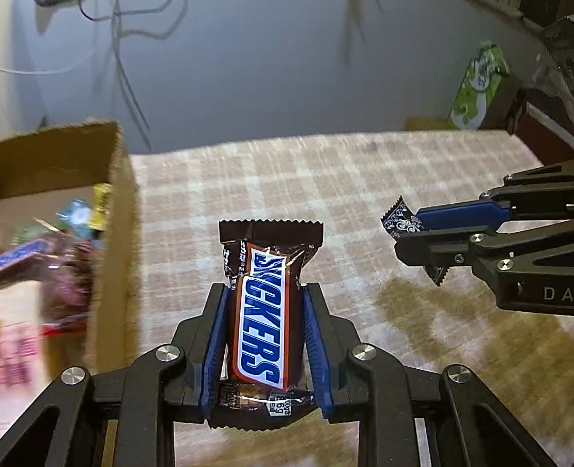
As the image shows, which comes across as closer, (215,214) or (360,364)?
(360,364)

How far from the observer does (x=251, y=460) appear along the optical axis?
0.460ft

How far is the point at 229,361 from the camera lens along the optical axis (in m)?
0.100

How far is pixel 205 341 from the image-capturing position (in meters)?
0.086

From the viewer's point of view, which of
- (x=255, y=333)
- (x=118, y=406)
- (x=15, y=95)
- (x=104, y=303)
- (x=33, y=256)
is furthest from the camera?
(x=15, y=95)

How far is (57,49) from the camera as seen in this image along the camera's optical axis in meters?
0.425

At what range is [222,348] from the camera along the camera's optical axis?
9.7 centimetres

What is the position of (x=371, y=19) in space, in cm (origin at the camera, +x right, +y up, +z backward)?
(20.4, 48.1, -59.1)

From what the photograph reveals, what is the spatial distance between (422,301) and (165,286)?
18.3 centimetres

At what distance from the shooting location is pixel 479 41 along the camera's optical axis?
686mm

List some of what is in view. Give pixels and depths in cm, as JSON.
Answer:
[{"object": "checked worktop", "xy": [282, 183], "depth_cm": 27.5}]

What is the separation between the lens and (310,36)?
0.592m

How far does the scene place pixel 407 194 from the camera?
288mm

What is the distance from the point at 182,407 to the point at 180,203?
0.660 feet

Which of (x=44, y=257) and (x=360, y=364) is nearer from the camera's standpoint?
(x=360, y=364)

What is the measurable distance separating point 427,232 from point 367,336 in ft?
0.276

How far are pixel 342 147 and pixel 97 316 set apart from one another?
0.275 meters

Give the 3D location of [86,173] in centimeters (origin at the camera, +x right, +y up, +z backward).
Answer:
(-17.2, 4.9, -23.2)
